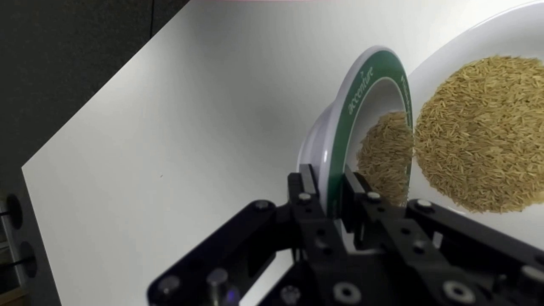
closer one (the surface at (17,70), the bowl at (350,100)): the bowl at (350,100)
measured distance the surface at (17,70) to the bowl at (350,100): 3398 millimetres
lens-to-surface at (192,177) distance: 509 millimetres
farther item, the surface at (96,194) vs the surface at (28,277): the surface at (28,277)
the surface at (206,212) range from camera: 498 millimetres
sensor-to-surface at (52,86) distance: 2316 millimetres
